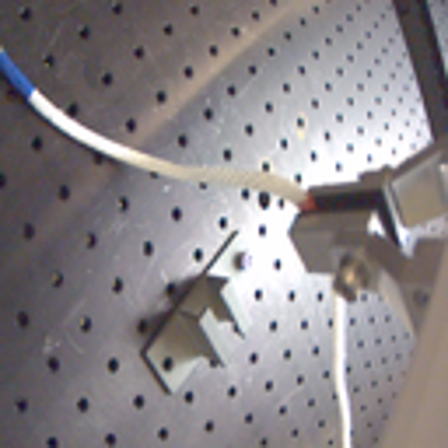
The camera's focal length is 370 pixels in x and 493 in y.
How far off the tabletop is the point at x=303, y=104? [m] Its height is 0.000 meters.
